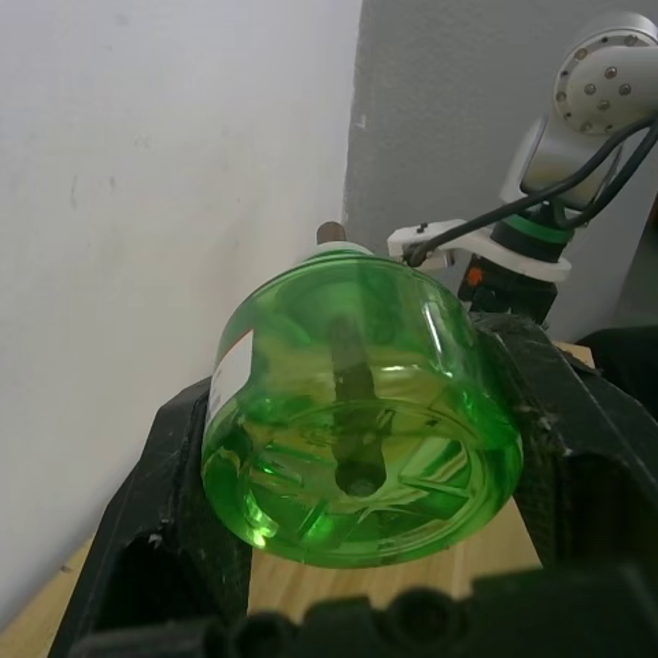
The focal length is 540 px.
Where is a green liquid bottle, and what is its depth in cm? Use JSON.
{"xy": [362, 437], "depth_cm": 7.2}
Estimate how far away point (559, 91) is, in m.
0.296
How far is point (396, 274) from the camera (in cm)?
8.2
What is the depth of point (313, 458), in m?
0.074
